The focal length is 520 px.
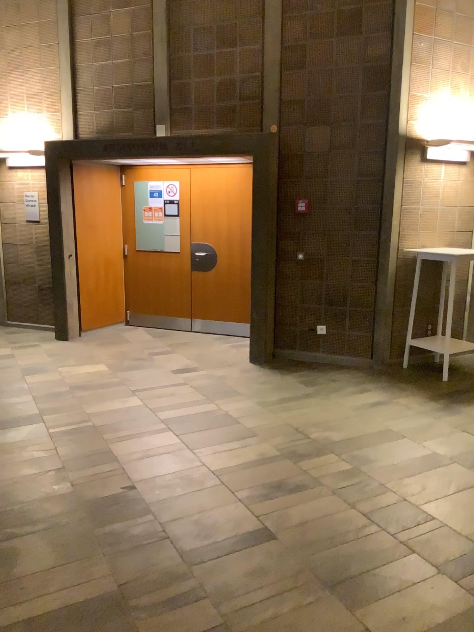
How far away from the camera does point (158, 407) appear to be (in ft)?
13.4

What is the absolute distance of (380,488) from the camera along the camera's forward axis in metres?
2.92

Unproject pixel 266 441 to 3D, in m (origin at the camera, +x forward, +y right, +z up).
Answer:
(3.50, 0.20, -0.89)

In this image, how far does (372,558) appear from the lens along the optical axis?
7.66 ft

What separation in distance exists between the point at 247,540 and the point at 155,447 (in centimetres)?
113

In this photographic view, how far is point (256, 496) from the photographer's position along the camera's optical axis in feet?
9.27

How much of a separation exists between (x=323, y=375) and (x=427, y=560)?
267cm

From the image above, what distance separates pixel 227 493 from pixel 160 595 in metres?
0.80

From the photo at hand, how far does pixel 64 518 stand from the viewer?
2.59 meters

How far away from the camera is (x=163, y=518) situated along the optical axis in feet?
8.53

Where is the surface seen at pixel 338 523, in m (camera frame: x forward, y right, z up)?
(2.59, 0.51, -1.06)

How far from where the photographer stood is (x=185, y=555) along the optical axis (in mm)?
2324

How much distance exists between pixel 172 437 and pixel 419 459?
160 cm

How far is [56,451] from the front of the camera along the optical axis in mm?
3309

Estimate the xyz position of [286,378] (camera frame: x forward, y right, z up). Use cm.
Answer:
(487, 47, -64)

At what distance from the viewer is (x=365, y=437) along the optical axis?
3600 mm
